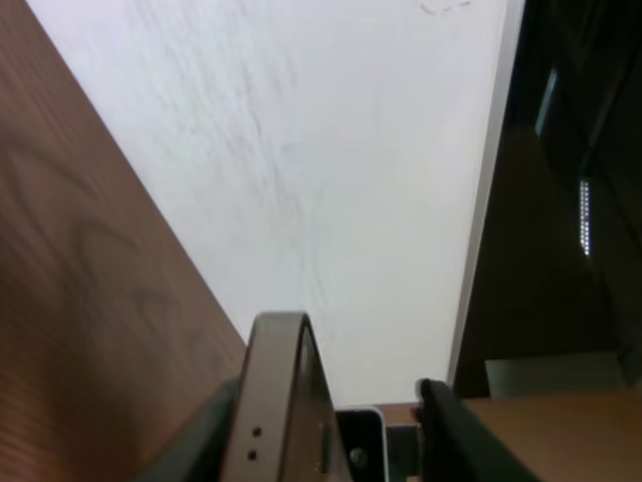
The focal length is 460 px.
farther one between point (575,185) and point (269,283): point (575,185)
point (359,41) to point (603,138) straight line: 320.2 cm
point (603,138) depth estimate: 292.3 cm
range point (575,185) to point (269,283): 317.8 cm
point (359,41) distance from lens: 36.3 cm
point (111,50) distance from viewpoint: 38.1 cm
excess range of point (586,472) relative to point (55,20): 48.1 cm
straight-line distance point (586,472) to point (55,20): 106.4 cm
